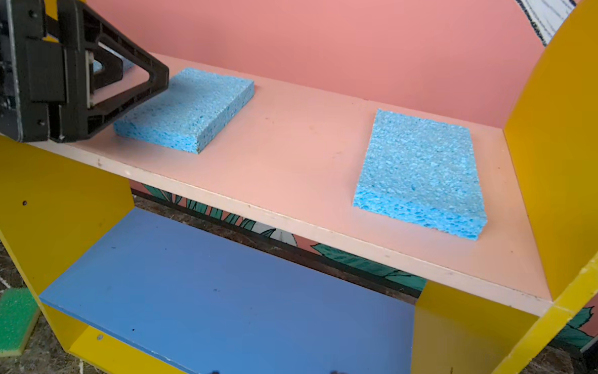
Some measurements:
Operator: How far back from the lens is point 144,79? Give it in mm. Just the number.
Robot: 266
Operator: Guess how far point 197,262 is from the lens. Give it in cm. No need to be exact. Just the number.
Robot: 51
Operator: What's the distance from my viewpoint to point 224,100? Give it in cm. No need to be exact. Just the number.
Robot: 30
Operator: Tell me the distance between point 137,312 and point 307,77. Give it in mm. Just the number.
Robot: 434
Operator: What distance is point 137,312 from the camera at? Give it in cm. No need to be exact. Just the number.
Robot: 43
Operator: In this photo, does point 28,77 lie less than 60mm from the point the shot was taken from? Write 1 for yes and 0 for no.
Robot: 0
